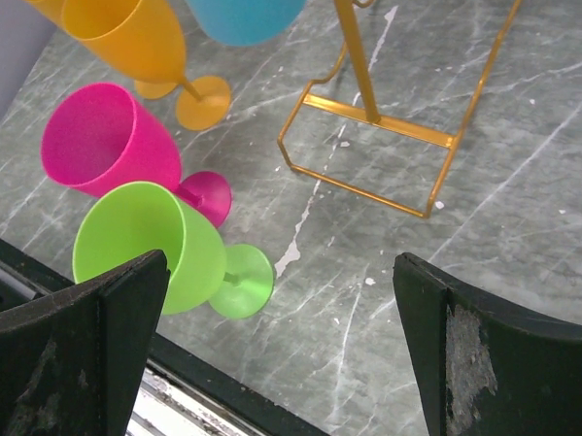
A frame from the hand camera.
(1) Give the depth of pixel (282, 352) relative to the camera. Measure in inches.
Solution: 13.9
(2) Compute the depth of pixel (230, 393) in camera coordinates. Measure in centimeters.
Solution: 37.2
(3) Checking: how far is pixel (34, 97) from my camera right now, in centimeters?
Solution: 55.9
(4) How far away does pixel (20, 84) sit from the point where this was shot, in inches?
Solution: 24.0
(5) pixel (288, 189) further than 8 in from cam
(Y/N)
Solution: Y.
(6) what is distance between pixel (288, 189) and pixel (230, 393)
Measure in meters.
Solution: 0.209
